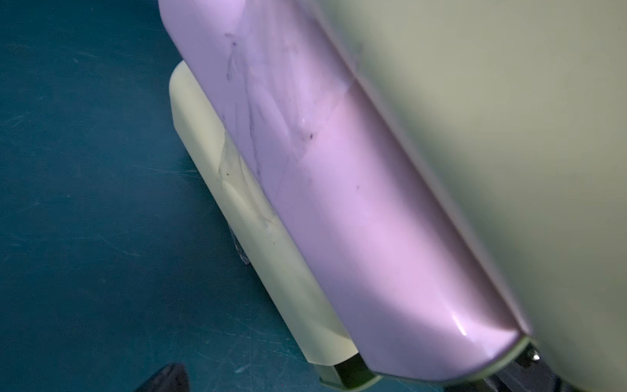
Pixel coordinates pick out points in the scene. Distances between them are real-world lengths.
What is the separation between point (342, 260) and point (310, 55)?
0.182ft

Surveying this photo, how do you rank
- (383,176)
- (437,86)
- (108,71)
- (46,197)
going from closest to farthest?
(437,86)
(383,176)
(46,197)
(108,71)

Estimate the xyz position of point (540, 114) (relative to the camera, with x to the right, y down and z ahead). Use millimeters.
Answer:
(34, -11, 40)

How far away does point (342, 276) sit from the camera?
8.4cm

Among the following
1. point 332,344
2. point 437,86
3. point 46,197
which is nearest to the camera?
point 437,86

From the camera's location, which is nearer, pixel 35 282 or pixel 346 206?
pixel 346 206

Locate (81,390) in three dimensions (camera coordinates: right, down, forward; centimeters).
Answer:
(-12.8, 10.0, 13.9)

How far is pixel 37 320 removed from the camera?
0.145 meters

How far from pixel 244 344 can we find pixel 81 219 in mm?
134

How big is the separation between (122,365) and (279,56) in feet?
0.594

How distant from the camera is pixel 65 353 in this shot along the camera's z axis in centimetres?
14.3

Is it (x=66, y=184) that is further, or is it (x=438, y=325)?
(x=66, y=184)

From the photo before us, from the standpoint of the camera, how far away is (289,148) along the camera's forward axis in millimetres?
82

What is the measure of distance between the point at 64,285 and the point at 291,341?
146 mm

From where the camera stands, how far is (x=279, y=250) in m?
0.140

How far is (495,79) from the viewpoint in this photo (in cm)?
4.2

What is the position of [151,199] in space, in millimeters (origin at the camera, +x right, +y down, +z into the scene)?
(-120, 3, 193)

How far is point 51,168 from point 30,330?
97 mm

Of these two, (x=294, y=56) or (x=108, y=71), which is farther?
(x=108, y=71)

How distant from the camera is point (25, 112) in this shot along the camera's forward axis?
0.621ft

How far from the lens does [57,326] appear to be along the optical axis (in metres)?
0.146

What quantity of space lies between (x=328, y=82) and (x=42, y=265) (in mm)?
200

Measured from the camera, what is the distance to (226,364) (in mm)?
166
